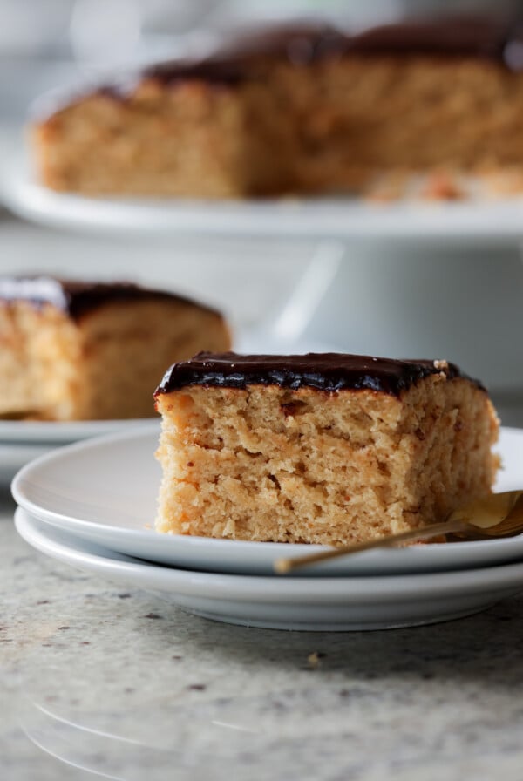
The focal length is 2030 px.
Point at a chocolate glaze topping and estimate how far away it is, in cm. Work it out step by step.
Location: (303, 373)
Endpoints: (167, 373), (481, 386)
Size in pixels = sqrt((481 - 167)^2 + (386 - 373)^2) = 314 px
True size ≈ 7.6 cm
Depth = focal length * true size / size in pixels = 2030 * 7.6 / 314 = 49.1 cm
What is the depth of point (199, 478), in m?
0.50
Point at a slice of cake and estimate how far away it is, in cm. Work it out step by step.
Location: (320, 447)
Endpoints: (158, 452), (495, 439)
Size in pixels = sqrt((495 - 158)^2 + (452 - 439)^2) = 337 px
True size ≈ 8.2 cm
Depth = focal length * true size / size in pixels = 2030 * 8.2 / 337 = 49.4 cm
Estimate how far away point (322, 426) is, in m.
0.49
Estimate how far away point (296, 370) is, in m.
0.49
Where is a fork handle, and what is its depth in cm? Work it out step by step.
Location: (373, 544)
Endpoints: (274, 567), (476, 528)
Size in pixels = sqrt((476 - 274)^2 + (567 - 528)^2) = 206 px
True size ≈ 4.5 cm
Depth = focal length * true size / size in pixels = 2030 * 4.5 / 206 = 44.3 cm
